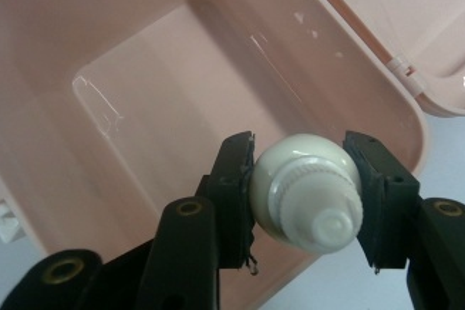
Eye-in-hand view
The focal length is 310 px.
Q: After turning the image a quarter turn counterclockwise, would the lid sit below or above the cream-white bulb?
a: above
b: below
A: a: above
Q: Shifting the lid which way, right or left in the camera view, would widen the horizontal gap between it and the cream-white bulb?
a: right
b: left
A: a: right
